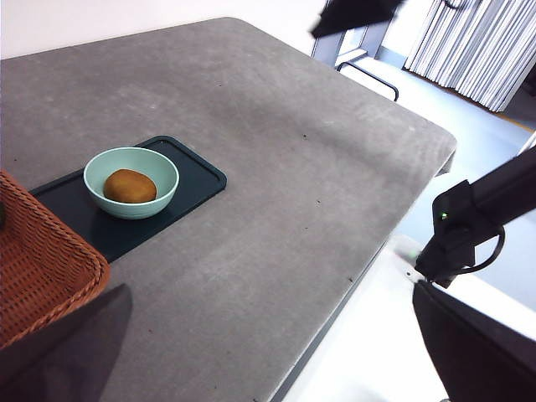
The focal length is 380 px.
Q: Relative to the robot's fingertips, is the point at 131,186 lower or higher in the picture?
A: higher
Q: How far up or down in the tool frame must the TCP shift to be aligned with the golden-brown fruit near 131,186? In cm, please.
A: down 9.1cm
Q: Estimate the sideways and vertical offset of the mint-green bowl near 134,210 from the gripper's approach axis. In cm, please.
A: left 18.3cm and down 11.4cm
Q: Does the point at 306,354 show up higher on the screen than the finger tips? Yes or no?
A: no
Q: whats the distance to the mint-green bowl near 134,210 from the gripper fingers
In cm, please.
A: 41.6cm
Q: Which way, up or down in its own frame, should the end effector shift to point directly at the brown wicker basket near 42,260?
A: down
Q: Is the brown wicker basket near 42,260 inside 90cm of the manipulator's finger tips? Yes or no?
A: yes
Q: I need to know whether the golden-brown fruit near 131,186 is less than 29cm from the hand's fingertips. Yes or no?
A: no
